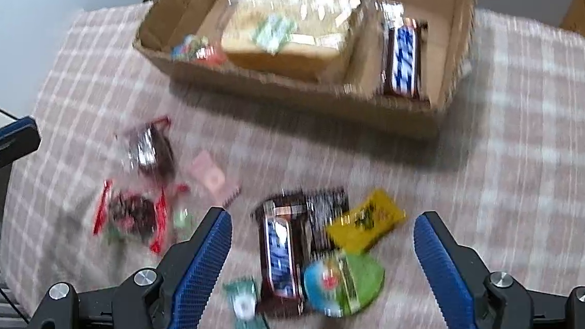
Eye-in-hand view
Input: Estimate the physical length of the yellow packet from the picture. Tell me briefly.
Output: About 0.048 m.
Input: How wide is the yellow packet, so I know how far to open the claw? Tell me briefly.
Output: Roughly 0.025 m.
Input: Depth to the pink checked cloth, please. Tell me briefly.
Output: It's about 0.190 m away.
